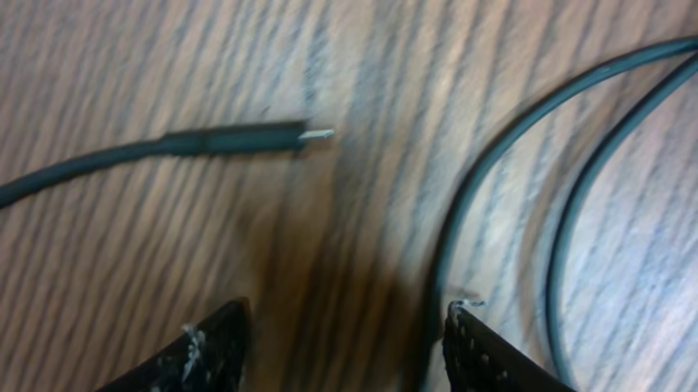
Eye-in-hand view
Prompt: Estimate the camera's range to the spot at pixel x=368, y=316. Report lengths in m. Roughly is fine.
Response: 0.10 meters

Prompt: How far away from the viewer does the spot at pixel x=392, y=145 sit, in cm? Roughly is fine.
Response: 9 centimeters

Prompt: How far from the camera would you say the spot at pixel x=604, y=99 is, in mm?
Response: 95 millimeters

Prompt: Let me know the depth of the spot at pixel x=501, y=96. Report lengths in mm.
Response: 94 millimeters

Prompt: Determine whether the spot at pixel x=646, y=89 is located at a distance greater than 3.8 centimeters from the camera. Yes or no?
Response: yes

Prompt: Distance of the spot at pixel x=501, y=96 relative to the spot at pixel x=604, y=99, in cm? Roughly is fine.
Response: 3 centimeters

